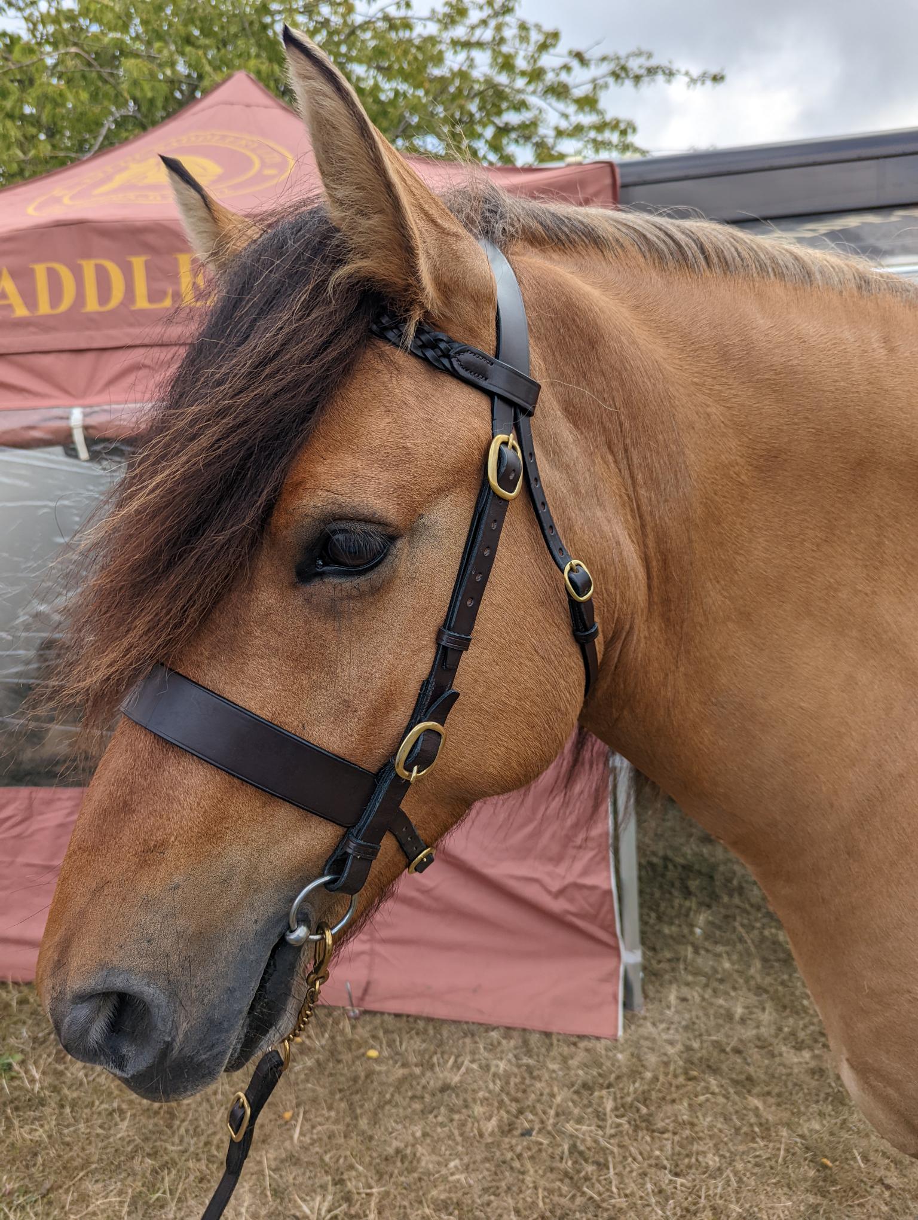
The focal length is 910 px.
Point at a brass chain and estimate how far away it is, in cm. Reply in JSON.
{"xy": [311, 988], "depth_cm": 57.0}
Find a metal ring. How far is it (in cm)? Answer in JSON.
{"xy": [303, 929], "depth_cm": 53.5}
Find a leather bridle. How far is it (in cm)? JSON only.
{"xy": [434, 695], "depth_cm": 54.6}
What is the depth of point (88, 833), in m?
0.522
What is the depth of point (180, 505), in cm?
51.5
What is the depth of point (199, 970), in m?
0.512
